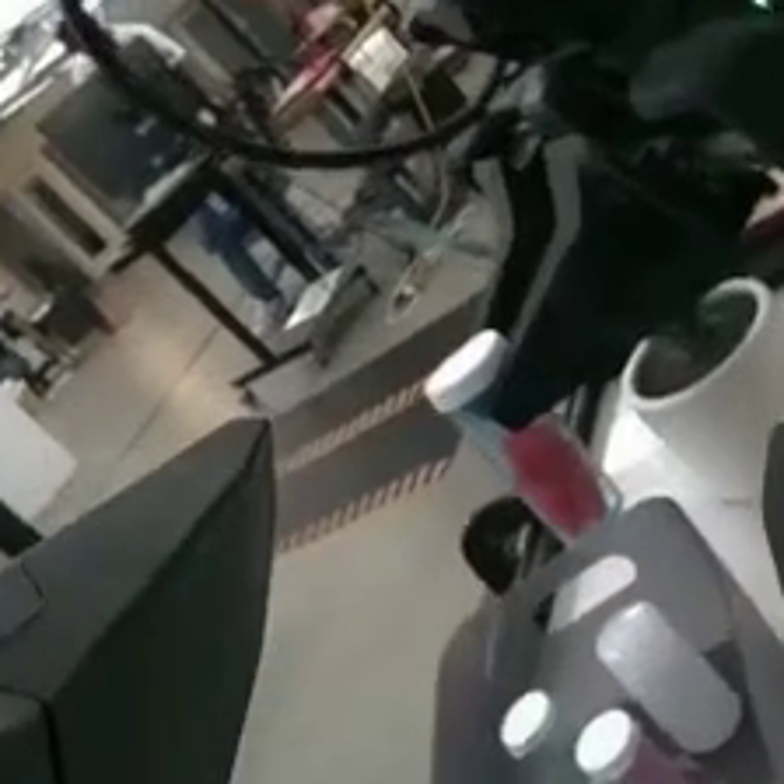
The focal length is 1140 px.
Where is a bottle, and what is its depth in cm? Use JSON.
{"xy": [666, 677], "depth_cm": 46.7}
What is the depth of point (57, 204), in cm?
546.3
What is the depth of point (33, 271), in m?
5.439
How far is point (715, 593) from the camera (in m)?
0.469
